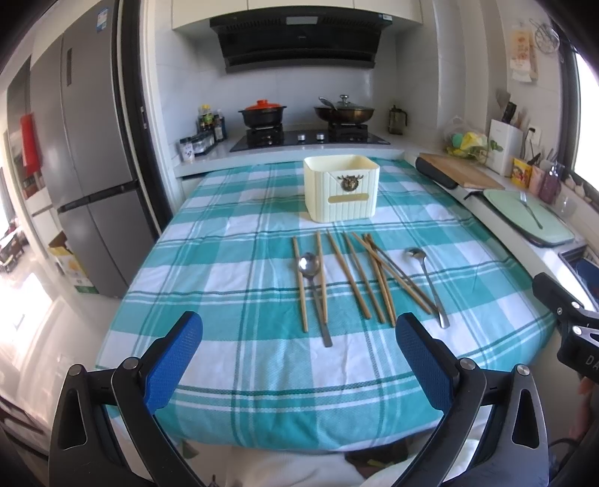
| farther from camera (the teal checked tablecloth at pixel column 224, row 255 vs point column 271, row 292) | The teal checked tablecloth at pixel column 224, row 255. |
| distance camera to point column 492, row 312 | 28.2 cm. |
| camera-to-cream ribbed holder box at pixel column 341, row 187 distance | 47.8 cm. |
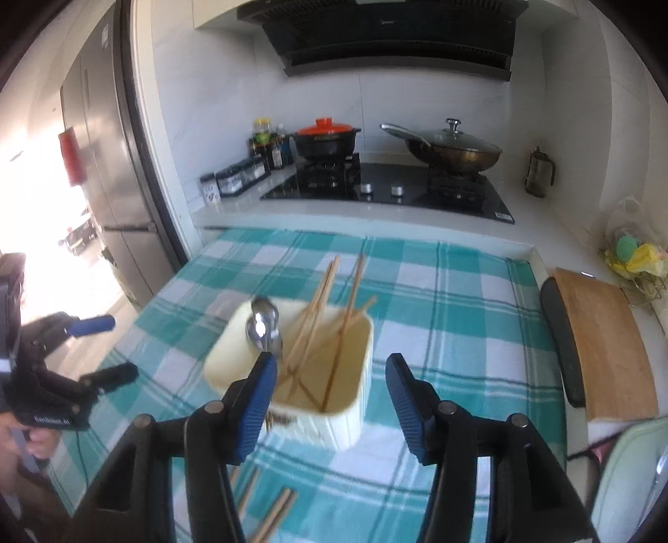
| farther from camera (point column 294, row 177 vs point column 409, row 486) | Point column 294, row 177. |
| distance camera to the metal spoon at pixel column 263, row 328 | 30.8 cm. |
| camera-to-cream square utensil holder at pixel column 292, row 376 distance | 30.1 cm. |
